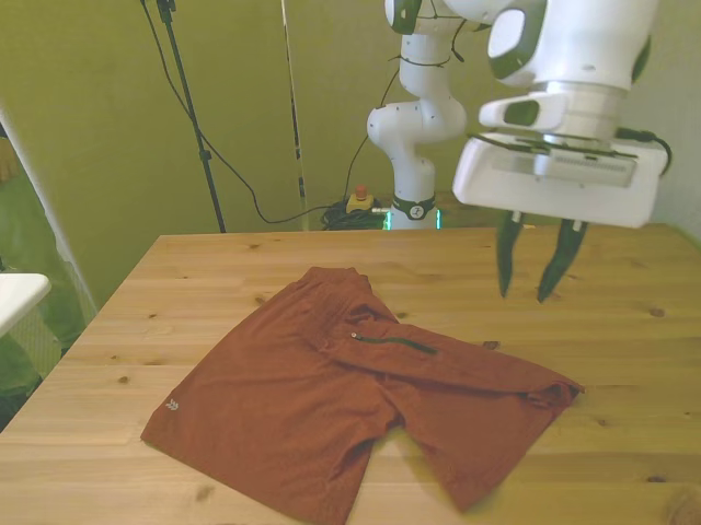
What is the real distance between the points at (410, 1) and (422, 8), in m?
0.03
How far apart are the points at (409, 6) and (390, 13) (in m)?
0.04
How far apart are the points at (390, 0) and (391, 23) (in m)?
0.04
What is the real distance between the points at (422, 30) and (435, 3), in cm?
5.3
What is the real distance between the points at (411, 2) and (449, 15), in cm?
7.6
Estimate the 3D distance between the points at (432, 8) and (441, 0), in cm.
2.3
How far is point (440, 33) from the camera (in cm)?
80.1
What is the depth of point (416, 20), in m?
0.76
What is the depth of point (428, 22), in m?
0.77
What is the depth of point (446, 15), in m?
0.76
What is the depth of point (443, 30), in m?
0.79
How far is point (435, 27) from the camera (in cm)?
78.1
